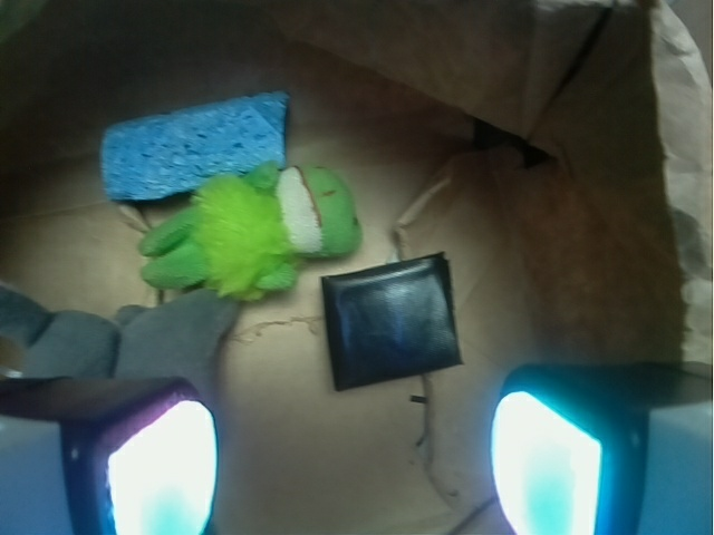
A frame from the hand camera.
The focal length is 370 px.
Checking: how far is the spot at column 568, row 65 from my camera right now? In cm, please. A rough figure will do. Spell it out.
Seven centimetres.

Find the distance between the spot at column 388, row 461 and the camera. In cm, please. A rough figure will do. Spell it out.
Fifteen centimetres.

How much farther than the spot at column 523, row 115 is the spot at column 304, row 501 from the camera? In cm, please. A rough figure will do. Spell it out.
Four centimetres.

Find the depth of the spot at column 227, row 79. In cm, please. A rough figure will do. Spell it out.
Thirteen centimetres.

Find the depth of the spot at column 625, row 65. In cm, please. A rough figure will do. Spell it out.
Six centimetres.

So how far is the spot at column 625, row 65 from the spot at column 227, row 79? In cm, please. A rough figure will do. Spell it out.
Twelve centimetres.

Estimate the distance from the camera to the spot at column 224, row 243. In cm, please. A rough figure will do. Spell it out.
Twelve centimetres.

